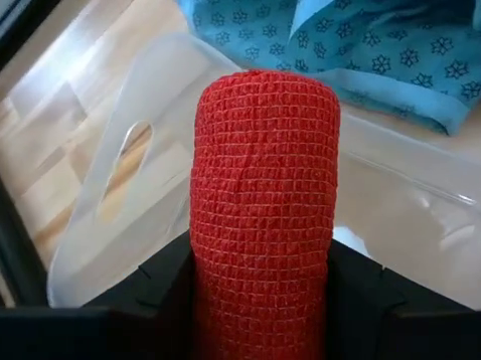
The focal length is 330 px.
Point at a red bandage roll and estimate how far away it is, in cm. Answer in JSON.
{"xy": [267, 124], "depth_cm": 7.8}
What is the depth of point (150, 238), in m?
0.223
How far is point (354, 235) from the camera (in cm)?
17.9
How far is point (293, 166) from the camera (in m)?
0.077
